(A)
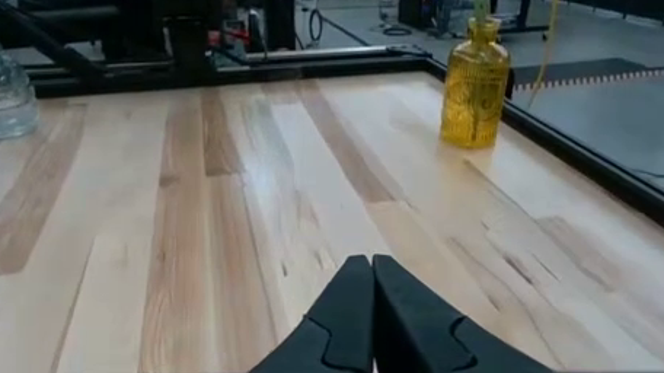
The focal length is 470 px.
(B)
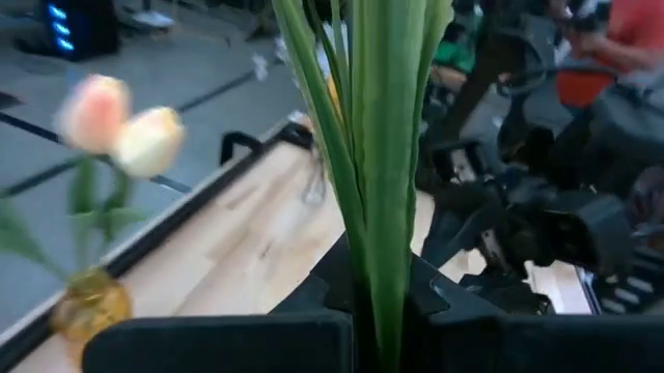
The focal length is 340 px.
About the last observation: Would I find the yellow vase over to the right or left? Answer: left
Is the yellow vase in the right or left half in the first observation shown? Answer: right
